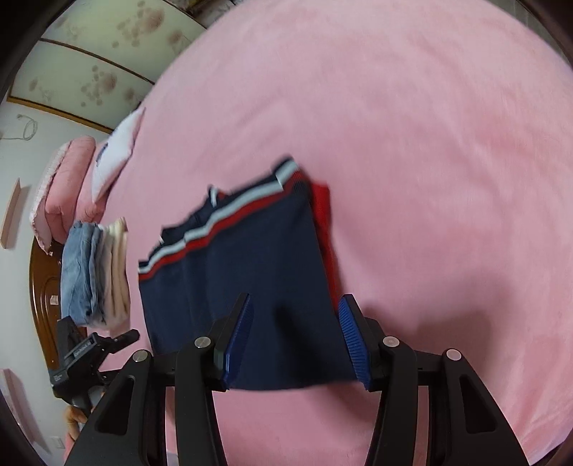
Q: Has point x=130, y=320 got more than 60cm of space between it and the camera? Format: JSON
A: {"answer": false}
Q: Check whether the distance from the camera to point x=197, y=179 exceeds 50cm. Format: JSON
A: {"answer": false}
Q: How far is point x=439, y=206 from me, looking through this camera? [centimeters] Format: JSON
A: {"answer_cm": 14.7}
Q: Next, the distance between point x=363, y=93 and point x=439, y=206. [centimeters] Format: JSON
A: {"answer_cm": 14.2}
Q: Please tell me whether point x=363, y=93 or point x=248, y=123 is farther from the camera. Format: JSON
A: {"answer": "point x=248, y=123"}
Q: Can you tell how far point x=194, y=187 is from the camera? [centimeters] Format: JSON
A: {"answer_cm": 29.3}
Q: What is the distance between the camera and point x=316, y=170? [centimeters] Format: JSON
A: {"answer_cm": 20.4}
